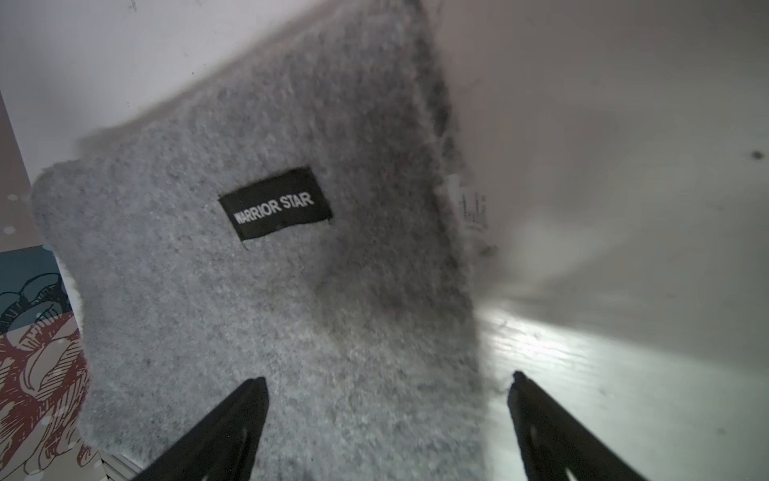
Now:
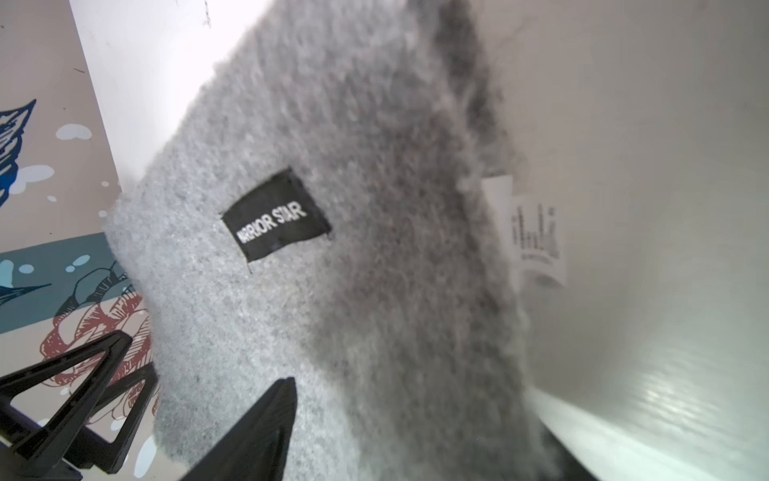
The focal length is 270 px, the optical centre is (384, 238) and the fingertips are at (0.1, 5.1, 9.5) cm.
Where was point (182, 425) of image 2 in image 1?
[121, 414]
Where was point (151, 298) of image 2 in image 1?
[93, 279]
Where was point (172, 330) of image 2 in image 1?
[119, 312]
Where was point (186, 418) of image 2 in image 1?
[128, 406]
